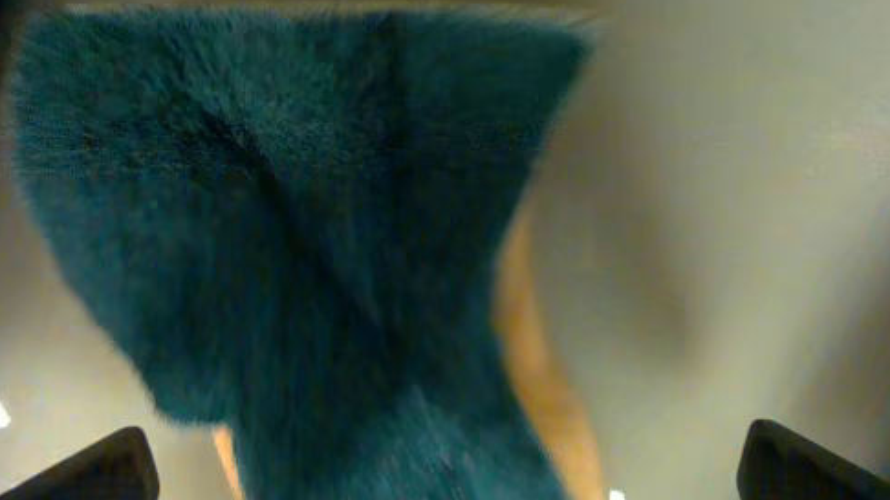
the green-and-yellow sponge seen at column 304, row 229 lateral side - left
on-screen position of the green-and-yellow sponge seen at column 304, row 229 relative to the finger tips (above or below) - above
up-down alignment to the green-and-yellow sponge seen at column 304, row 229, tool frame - up: 3 centimeters
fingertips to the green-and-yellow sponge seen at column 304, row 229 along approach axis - 2 centimeters
